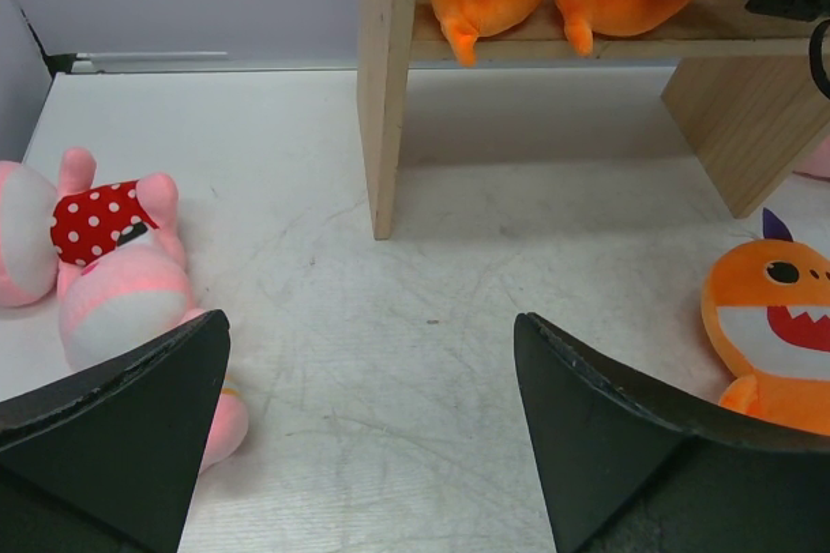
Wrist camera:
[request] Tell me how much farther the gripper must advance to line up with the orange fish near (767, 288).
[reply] 16 centimeters
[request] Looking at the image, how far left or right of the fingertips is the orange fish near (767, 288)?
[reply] 29 centimeters to the right
